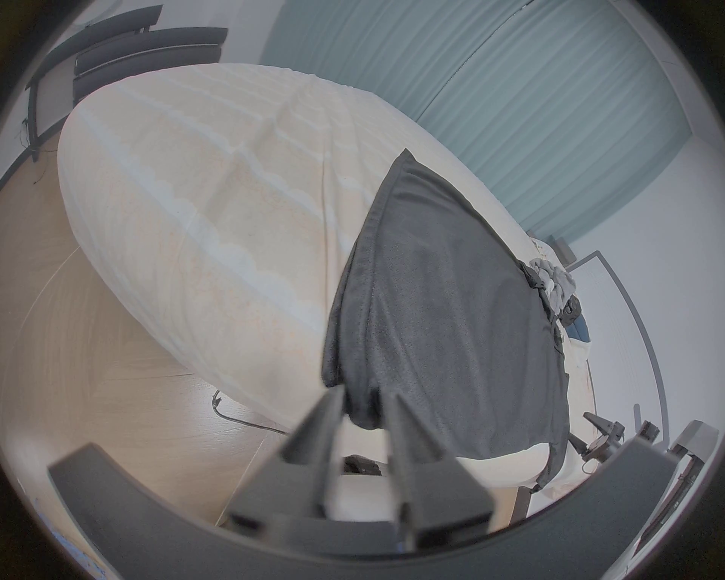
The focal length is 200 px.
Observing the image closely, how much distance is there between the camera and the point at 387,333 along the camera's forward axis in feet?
0.422

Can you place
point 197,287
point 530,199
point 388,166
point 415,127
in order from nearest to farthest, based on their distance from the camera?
point 197,287, point 388,166, point 415,127, point 530,199

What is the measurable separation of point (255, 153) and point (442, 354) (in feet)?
0.783

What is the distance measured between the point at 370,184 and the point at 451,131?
154.0cm

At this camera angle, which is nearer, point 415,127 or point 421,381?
point 421,381

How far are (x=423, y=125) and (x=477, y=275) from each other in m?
1.559

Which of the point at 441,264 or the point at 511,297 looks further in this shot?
the point at 511,297

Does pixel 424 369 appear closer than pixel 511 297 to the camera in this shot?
Yes

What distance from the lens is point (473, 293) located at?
8.58 inches

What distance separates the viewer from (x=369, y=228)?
0.166 metres

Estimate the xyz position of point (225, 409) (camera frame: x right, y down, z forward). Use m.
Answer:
(-0.305, 0.270, 0.345)

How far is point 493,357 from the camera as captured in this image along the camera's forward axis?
0.187 metres

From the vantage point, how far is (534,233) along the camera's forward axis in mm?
1407

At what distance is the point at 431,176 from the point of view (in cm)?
31.9

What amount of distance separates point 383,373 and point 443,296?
0.108 m

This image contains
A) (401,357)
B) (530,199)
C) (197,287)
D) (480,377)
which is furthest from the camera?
(530,199)

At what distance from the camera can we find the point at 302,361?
10.1 centimetres

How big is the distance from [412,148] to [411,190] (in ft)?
0.904

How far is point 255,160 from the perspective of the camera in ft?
0.449

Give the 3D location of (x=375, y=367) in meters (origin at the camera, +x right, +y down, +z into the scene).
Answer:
(0.008, 0.045, 0.110)

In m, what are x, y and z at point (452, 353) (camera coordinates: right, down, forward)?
(0.079, 0.055, 0.157)

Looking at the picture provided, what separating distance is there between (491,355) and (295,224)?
229 mm

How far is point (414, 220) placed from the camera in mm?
216
